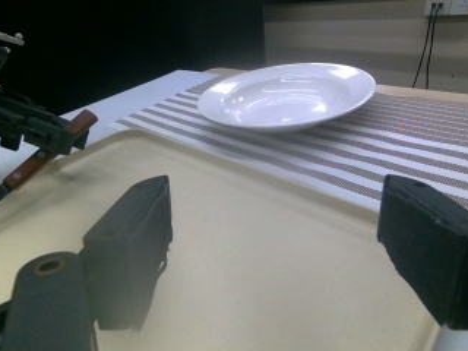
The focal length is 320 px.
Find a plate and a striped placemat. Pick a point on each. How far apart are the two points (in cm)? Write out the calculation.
Plate: at (282, 98), depth ≈ 43.6 cm
Striped placemat: at (438, 142), depth ≈ 30.5 cm
Gap across the image ≈ 15.3 cm
Depth gap = 43.6 - 30.5 = 13.1 cm
Distance = √(gap across the image² + depth gap²) = √(15.3² + 13.1²) = 20.1 cm
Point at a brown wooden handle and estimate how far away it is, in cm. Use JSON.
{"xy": [84, 120], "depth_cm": 31.3}
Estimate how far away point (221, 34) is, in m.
1.17
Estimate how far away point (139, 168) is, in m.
0.33
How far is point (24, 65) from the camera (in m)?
0.69
